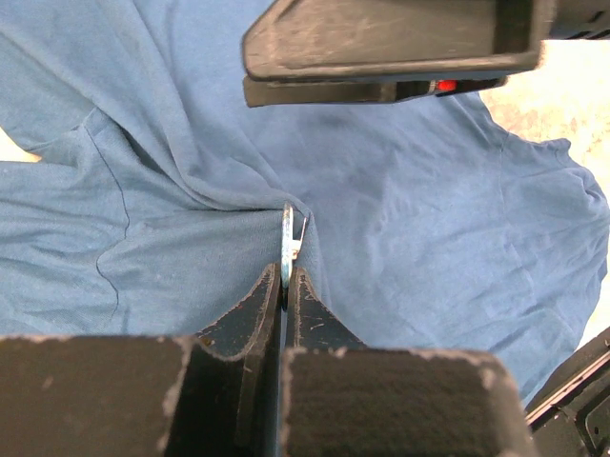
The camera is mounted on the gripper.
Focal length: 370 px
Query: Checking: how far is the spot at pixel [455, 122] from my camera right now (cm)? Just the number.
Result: 35.4
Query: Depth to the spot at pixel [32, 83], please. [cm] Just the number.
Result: 22.8
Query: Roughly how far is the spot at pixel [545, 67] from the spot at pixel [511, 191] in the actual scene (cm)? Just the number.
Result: 19.6
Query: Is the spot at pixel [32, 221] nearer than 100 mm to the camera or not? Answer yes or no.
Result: No.
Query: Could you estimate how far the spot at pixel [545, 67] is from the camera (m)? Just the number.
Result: 0.436
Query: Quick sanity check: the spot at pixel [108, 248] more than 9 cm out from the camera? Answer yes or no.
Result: Yes.
